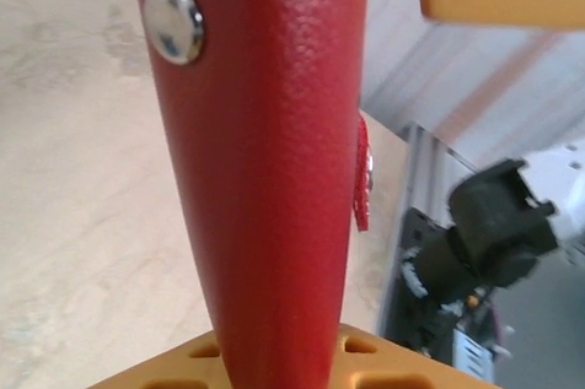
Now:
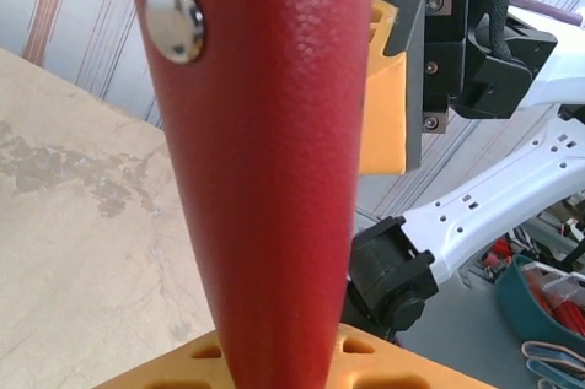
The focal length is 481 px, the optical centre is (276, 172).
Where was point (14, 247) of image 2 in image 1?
[112, 125]
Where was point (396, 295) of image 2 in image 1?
[506, 246]
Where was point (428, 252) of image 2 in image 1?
[549, 203]
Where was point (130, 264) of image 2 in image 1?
hidden
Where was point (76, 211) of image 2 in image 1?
hidden
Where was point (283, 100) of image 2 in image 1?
moved
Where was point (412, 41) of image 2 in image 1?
moved
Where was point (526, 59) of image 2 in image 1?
out of view
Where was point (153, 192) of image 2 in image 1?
hidden
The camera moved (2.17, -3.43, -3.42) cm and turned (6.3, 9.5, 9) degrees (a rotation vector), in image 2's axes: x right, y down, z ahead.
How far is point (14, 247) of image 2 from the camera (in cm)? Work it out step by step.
Same point in image 1: (112, 125)
Lens distortion: small
Corrected for the turn = (112, 125) rotated by (-6.3, -9.5, -9) degrees = (16, 211)
Parallax in y = 211 - 247 = -36 px
Pixels from centre = 211 - 172 = 39 px
Depth = (focal length * move down - pixels from centre * move ahead) / parallax = (481 * (-3.43) - 39 * (-3.42)) / (-36) = (-1649.83 - (-133.38)) / (-36) = -1516.45 / (-36) = 42.1 cm
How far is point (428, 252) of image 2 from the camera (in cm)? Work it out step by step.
Same point in image 1: (549, 203)
Lens distortion: small
Corrected for the turn = (549, 203) rotated by (-6.3, -9.5, -9) degrees = (459, 218)
Parallax in y = 218 - 252 = -34 px
Pixels from centre = 218 - 172 = 46 px
Depth = (focal length * move down - pixels from centre * move ahead) / parallax = (481 * (-3.43) - 46 * (-3.42)) / (-34) = (-1649.83 - (-157.32)) / (-34) = -1492.51 / (-34) = 43.9 cm
